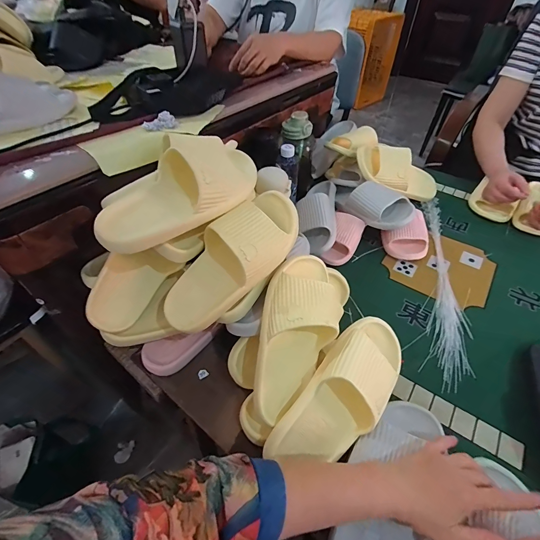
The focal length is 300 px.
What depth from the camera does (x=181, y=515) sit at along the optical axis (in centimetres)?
25.0

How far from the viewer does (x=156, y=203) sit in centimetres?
42.0

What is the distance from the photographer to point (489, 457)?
16.18 inches

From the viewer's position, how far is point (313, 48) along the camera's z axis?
956 millimetres

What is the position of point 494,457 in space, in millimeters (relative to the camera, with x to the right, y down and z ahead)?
(305, 256, 412)

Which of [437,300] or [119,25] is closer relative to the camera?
[437,300]

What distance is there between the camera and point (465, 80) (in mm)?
2140

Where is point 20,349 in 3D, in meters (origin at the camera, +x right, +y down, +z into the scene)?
(-0.802, 0.257, 0.971)

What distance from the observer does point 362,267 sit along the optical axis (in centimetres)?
68.5

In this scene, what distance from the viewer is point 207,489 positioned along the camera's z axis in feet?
0.949

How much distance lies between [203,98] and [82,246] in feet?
1.423

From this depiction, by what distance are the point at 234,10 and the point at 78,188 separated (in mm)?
1176

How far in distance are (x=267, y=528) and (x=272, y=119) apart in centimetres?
80.8

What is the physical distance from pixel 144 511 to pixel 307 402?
0.734ft

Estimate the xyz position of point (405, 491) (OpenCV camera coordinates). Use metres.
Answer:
(0.144, 0.236, 0.322)

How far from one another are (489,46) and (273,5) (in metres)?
1.737

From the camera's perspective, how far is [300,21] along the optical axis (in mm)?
1087

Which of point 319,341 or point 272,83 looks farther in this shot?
point 272,83

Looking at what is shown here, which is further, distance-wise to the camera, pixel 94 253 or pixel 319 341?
pixel 94 253

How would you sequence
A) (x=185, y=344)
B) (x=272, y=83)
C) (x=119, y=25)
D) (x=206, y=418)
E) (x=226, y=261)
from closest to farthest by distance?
(x=226, y=261) → (x=206, y=418) → (x=185, y=344) → (x=272, y=83) → (x=119, y=25)

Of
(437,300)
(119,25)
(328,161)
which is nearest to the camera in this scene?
(437,300)

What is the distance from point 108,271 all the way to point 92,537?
326mm

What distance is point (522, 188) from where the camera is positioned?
768 millimetres
